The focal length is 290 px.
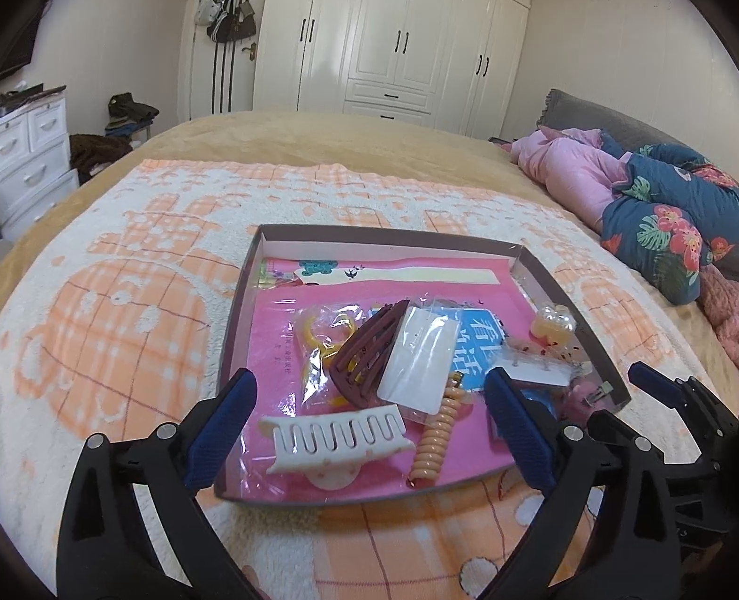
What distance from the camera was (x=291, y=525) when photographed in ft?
0.36

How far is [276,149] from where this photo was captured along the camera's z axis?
57.9cm

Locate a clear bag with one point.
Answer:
(418,359)

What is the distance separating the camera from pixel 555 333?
22.7 centimetres

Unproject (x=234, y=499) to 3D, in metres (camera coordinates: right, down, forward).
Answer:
(-0.059, 0.088, 0.094)

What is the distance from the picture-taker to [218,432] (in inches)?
2.90

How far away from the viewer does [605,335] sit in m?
0.26

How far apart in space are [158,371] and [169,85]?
3192 millimetres

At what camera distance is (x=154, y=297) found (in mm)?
199

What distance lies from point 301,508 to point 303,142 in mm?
765

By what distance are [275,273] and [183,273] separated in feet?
0.30

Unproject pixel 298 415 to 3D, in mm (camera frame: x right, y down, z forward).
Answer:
(-43, 70, 163)

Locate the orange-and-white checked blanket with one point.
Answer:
(116, 296)

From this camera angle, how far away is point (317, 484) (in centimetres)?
13.0

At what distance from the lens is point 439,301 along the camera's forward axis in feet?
0.85

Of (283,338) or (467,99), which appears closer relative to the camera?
(283,338)

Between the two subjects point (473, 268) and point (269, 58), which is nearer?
point (473, 268)

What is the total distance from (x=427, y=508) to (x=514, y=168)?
1.26 metres

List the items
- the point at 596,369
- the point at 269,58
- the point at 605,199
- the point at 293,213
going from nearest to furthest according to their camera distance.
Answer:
the point at 596,369 < the point at 293,213 < the point at 605,199 < the point at 269,58
